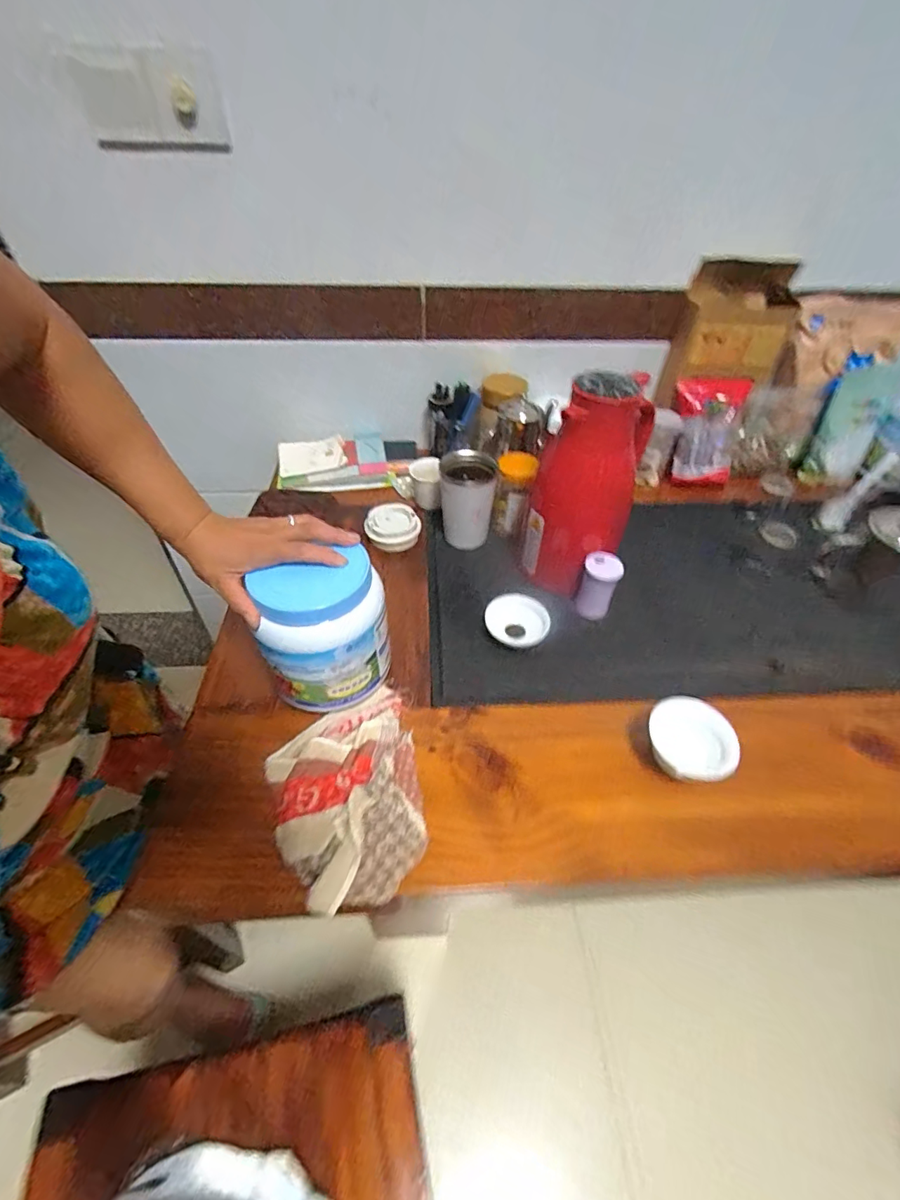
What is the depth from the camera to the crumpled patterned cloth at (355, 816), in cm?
49.6
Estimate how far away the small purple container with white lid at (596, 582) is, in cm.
68.3
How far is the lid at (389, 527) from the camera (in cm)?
78.5
